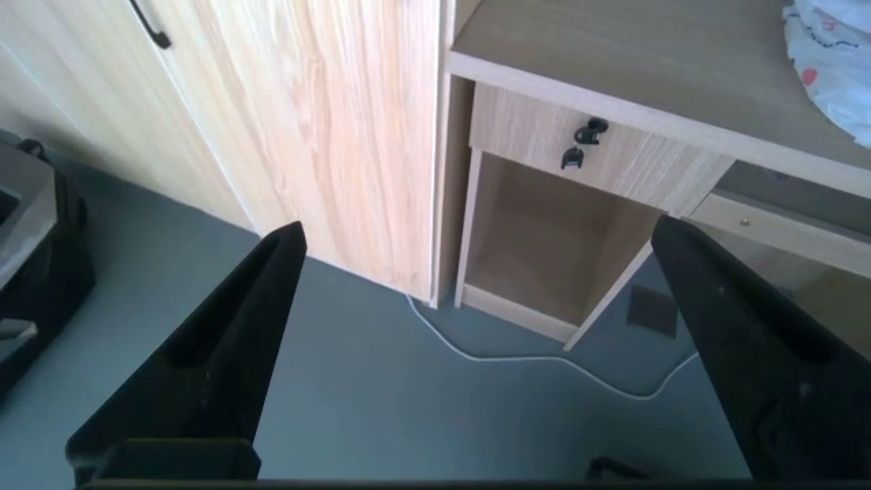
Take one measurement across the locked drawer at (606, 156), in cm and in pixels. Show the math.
True size: about 28.7 cm
Edges: (472, 115), (710, 188)
Apparent size = sqrt((710 - 472)^2 + (188 - 115)^2) = 249 px
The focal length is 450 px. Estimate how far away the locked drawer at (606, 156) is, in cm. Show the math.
Depth = focal length * true size / apparent size = 450 * 28.7 / 249 = 51.9 cm
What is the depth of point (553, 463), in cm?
94.0
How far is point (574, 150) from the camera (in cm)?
50.0
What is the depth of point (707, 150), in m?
0.465
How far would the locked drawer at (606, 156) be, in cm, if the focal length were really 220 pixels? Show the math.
Depth = focal length * true size / apparent size = 220 * 28.7 / 249 = 25.4 cm
